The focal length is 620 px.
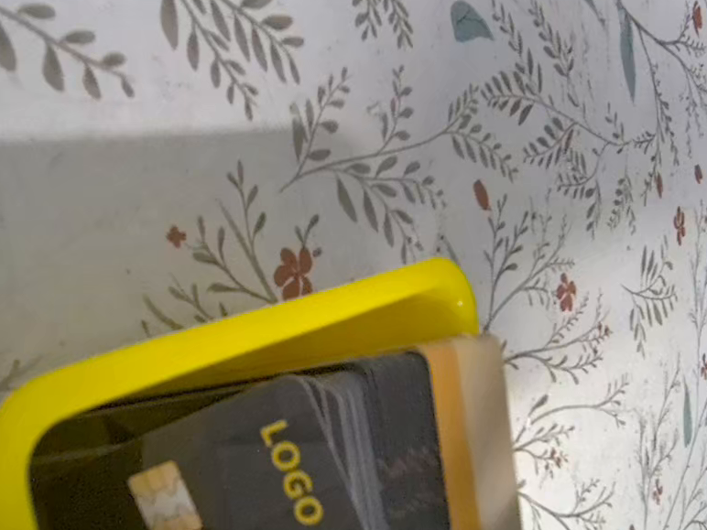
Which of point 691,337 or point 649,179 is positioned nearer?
point 649,179

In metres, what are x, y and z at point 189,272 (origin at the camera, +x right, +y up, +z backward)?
(-0.034, -0.002, -0.125)

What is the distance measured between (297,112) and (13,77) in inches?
2.59

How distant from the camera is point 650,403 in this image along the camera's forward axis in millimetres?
308

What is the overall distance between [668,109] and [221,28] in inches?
10.63

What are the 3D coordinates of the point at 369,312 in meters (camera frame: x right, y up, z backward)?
(0.002, -0.009, -0.113)

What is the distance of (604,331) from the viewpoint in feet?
0.898

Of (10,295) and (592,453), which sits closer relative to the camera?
(10,295)

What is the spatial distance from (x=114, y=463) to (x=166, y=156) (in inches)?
2.38

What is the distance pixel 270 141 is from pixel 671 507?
0.288 metres

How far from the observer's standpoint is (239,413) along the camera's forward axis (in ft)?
0.283

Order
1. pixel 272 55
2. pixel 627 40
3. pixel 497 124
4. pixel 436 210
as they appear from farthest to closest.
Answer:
pixel 627 40 → pixel 497 124 → pixel 436 210 → pixel 272 55

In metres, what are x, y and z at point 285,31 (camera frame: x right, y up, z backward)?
(-0.017, 0.049, -0.152)

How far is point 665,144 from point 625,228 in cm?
6.2

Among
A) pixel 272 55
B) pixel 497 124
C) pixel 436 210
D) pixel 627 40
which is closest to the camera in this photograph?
pixel 272 55

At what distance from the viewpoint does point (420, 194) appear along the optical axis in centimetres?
18.6

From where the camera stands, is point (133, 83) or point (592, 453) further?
point (592, 453)

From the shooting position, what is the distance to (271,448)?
0.086 meters

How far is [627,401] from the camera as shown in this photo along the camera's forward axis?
0.288 m

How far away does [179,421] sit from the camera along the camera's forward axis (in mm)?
86

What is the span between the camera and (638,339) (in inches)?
11.82

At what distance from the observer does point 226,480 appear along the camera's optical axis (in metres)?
0.086
